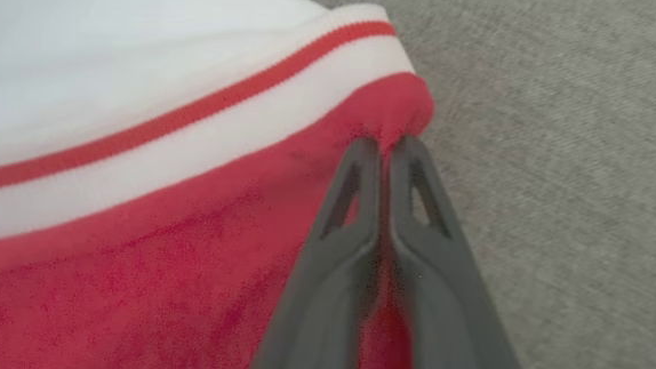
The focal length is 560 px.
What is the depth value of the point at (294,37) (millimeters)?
120 millimeters
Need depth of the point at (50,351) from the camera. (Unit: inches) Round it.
4 inches
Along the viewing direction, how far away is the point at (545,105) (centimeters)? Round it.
12 centimeters
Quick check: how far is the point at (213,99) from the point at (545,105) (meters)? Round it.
0.07 meters
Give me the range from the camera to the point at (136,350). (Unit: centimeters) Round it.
11 centimeters
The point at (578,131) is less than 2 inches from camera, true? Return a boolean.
false
